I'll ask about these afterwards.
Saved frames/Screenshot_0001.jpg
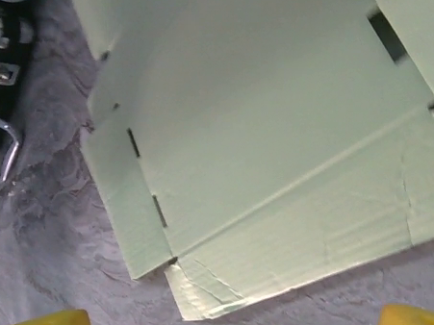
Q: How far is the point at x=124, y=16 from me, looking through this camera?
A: roughly 10.1 inches
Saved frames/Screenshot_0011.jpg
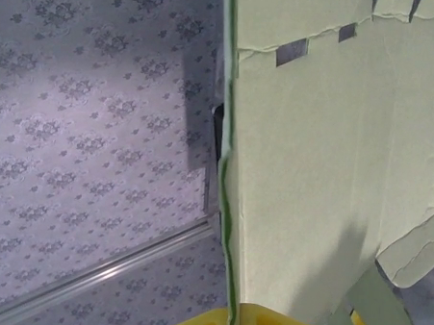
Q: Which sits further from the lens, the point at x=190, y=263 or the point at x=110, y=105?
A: the point at x=190, y=263
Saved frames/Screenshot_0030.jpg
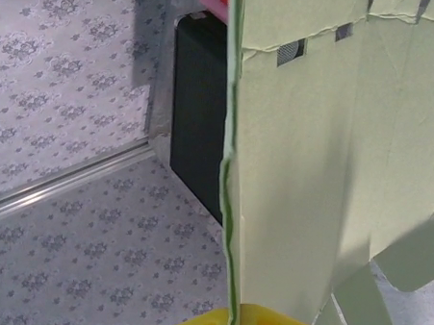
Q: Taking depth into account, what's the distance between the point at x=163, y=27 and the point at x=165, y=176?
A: roughly 15.2 inches
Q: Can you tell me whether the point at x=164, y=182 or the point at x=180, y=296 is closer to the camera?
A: the point at x=180, y=296
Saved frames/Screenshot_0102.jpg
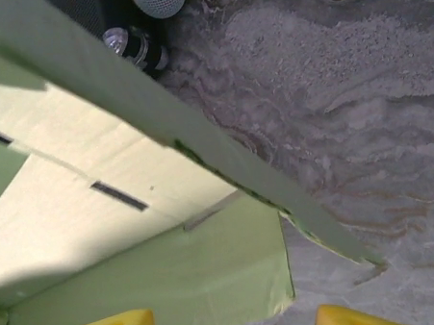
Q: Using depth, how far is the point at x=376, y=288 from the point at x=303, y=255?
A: roughly 1.9 inches
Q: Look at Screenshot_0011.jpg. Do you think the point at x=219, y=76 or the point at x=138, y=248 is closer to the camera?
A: the point at x=219, y=76
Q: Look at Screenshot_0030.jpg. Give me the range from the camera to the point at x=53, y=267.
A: roughly 30.8 inches
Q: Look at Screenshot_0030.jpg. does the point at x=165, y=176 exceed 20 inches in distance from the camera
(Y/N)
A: Y
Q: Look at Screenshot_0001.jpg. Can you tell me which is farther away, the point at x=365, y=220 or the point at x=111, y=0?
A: the point at x=111, y=0
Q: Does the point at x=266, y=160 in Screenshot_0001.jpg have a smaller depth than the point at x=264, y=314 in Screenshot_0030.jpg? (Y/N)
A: N
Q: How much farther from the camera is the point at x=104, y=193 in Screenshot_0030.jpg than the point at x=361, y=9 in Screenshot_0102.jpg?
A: 26.2 inches
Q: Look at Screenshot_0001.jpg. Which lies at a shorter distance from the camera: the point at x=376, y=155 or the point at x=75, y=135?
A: the point at x=376, y=155
